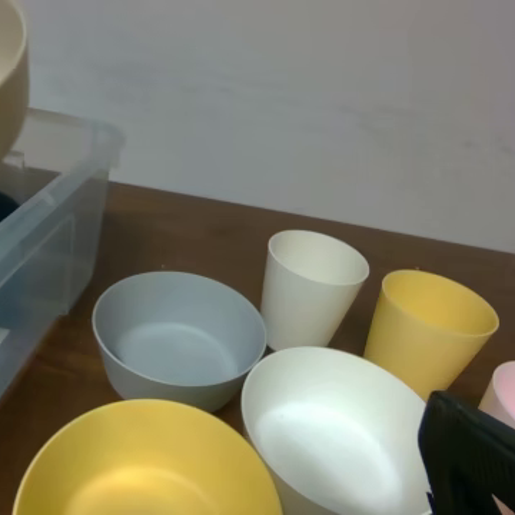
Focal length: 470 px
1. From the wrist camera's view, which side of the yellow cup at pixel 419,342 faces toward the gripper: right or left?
left
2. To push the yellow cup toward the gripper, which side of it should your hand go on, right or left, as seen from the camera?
right
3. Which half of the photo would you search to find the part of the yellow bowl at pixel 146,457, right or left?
left
